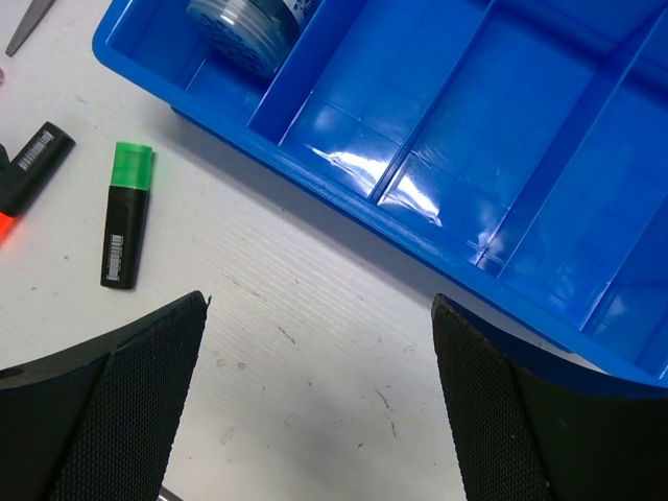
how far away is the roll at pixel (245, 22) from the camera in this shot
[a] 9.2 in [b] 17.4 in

[a] 9.2 in

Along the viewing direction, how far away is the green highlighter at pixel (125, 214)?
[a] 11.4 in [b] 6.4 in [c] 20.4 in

[a] 11.4 in

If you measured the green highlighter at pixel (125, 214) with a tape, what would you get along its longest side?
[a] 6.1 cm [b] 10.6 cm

[b] 10.6 cm

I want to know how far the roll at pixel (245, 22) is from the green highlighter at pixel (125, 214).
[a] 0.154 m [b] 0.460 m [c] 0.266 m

[a] 0.154 m

